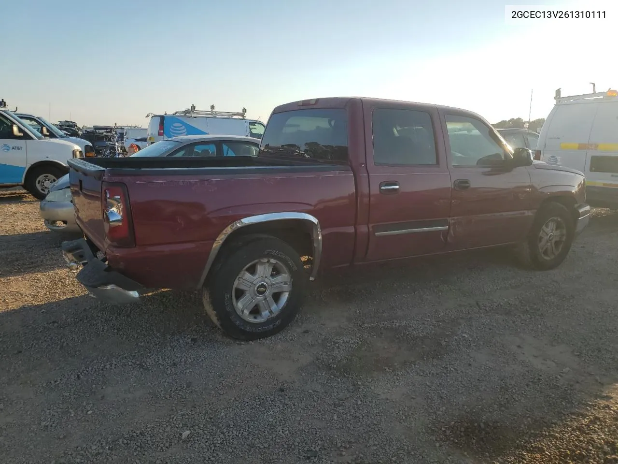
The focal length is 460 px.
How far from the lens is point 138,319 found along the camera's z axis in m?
3.99

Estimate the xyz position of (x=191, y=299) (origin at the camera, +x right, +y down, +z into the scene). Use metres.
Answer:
(-1.13, 0.65, 4.40)

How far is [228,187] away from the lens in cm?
323

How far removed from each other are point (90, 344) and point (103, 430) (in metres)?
1.12

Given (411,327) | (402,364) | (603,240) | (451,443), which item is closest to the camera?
(451,443)

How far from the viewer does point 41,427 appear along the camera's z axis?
102 inches

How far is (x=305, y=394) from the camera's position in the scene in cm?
295

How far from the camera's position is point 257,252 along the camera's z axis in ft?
11.4

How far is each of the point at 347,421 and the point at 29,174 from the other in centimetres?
959

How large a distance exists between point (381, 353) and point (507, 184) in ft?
8.30

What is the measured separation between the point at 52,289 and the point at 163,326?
5.09 ft

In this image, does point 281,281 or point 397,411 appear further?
point 281,281

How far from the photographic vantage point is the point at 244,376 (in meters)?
3.14

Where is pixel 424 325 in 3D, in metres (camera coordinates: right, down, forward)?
(1.01, 0.81, 4.00)

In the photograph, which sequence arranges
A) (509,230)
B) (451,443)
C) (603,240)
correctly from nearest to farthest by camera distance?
(451,443)
(509,230)
(603,240)

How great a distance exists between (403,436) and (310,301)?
2.05 metres

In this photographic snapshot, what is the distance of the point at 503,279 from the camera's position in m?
5.25

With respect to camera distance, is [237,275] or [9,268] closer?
[237,275]

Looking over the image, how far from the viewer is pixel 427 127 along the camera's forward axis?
4418 millimetres

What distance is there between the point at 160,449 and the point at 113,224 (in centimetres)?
139

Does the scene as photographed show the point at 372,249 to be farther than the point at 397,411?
Yes

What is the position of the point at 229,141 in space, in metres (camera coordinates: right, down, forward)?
(-1.31, -1.50, 7.55)

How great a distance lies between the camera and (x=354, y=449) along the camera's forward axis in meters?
2.45
